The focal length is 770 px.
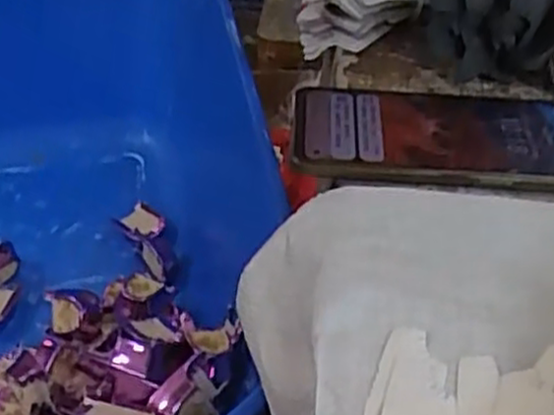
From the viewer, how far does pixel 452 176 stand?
0.424m

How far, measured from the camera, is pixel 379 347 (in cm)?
33.7

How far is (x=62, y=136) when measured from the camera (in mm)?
848

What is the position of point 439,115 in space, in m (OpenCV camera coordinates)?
(0.097, -0.055, 0.463)

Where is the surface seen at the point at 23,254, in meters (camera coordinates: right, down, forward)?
(-0.247, 0.045, 0.746)

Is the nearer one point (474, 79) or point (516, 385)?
point (516, 385)

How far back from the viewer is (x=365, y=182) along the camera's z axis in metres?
0.422

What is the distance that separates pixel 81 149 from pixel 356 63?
1.384 ft

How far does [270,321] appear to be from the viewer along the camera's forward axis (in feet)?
1.257

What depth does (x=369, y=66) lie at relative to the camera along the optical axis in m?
0.533

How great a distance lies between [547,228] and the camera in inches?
15.62

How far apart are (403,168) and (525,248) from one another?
7.8 cm

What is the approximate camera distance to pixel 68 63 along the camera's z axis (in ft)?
2.741

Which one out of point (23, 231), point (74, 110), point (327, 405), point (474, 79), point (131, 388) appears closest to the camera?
point (327, 405)

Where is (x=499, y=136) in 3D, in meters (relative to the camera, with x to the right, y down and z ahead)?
(0.128, -0.041, 0.448)

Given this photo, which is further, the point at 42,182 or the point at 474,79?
the point at 42,182

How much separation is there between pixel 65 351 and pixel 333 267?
0.279 metres

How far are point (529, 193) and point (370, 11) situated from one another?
0.187 meters

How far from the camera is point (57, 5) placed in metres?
0.807

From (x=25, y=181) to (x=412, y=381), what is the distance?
60.5 centimetres

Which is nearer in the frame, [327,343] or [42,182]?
[327,343]

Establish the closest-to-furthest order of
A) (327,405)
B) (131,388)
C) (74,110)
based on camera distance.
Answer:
(327,405)
(131,388)
(74,110)

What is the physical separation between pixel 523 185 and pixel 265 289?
15.3 centimetres
